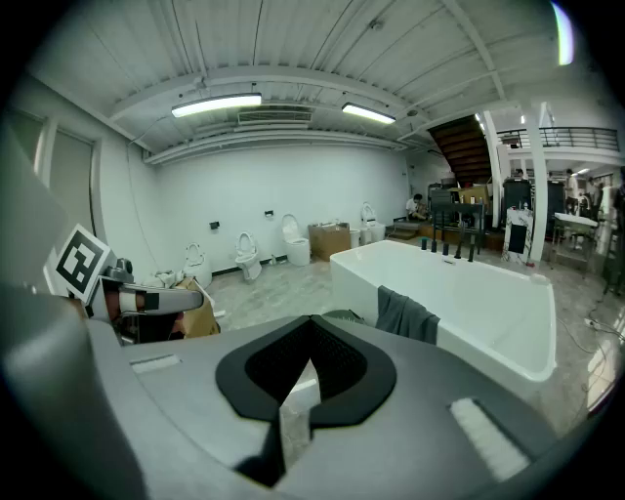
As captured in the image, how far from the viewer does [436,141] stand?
2.610 meters

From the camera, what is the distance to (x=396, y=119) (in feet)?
7.973

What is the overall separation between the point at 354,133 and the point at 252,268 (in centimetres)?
378.2

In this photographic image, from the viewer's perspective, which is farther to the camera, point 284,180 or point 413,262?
point 284,180

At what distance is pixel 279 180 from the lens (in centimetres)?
282.4

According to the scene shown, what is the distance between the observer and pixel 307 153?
2.905m

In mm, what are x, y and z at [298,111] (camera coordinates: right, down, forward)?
(-255, -2175, 1947)

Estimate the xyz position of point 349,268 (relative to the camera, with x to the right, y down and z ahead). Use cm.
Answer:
(24.2, 16.8, 98.8)

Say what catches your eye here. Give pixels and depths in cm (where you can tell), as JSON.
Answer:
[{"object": "cloth", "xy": [405, 314], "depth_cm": 52.2}, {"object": "tub", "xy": [478, 292]}]

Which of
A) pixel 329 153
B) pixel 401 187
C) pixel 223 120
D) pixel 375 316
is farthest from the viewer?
pixel 401 187

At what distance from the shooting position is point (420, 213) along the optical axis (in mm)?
3540

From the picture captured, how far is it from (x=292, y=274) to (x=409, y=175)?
476.9 cm

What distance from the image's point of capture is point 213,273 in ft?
8.686

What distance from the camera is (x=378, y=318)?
0.694m

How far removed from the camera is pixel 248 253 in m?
2.472

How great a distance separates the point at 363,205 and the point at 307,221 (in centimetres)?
153.3

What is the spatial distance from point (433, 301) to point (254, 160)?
129.33 inches

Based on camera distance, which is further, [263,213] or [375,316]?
[263,213]
